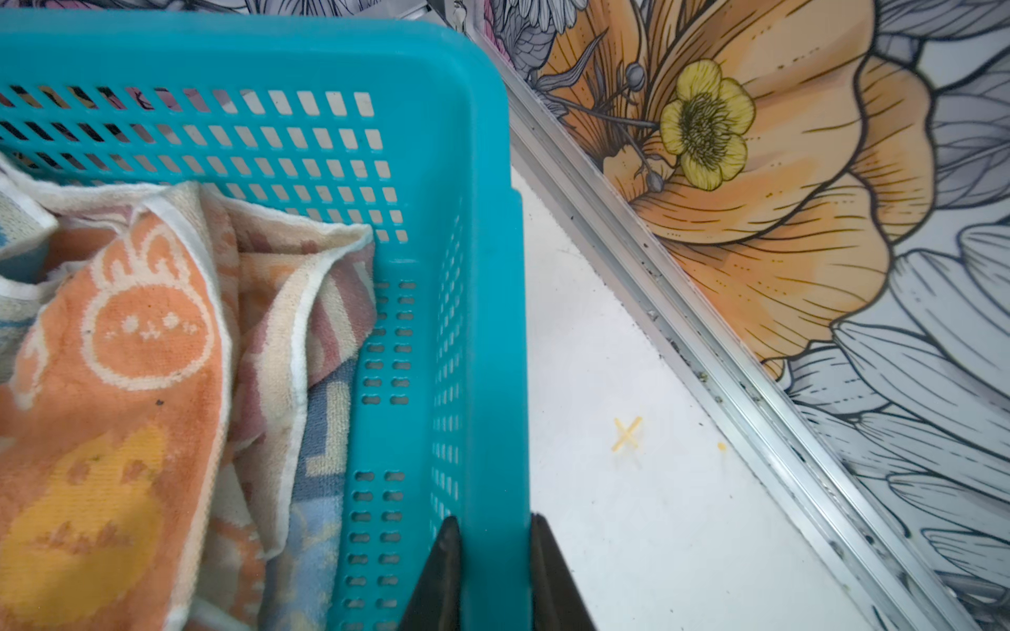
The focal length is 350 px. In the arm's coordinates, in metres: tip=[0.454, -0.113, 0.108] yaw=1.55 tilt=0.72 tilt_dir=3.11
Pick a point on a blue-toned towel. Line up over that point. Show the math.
Blue-toned towel: pixel (303, 568)
Going straight down, the gripper lands at: (491, 536)
Offset right in the image: about -0.083 m
Offset up in the image: about -0.030 m
Image right, in the arm's axes = (cos(yaw), sin(yaw)) = (cos(1.55), sin(1.55)) = (0.021, 1.000)
Image up, in the arm's axes = (-sin(yaw), cos(yaw)) = (-1.000, 0.021)
Move = offset right * image right + offset up * image up = -0.083 * (0.021, 1.000) + (-0.030) * (-1.000, 0.021) = (0.028, -0.084) m
Goal = tip + move = (0.454, -0.113) + (0.028, -0.084) = (0.482, -0.197) m
Length of the move = sqrt(0.028^2 + (-0.084)^2) = 0.089 m
Lined up already (within 0.02 m)? 0.089 >= 0.02, so no
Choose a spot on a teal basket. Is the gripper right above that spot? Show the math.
Teal basket: pixel (334, 119)
Going straight down, the gripper lands at: (491, 536)
Offset right in the image: about -0.060 m
Offset up in the image: about 0.133 m
Image right, in the arm's axes = (cos(yaw), sin(yaw)) = (cos(1.55), sin(1.55)) = (0.021, 1.000)
Image up, in the arm's axes = (-sin(yaw), cos(yaw)) = (-1.000, 0.021)
Move = offset right * image right + offset up * image up = -0.060 * (0.021, 1.000) + 0.133 * (-1.000, 0.021) = (-0.134, -0.057) m
Goal = tip + move = (0.454, -0.113) + (-0.134, -0.057) = (0.320, -0.170) m
Length of the move = sqrt((-0.134)^2 + (-0.057)^2) = 0.146 m
Lined up (within 0.02 m)? 0.146 >= 0.02, so no
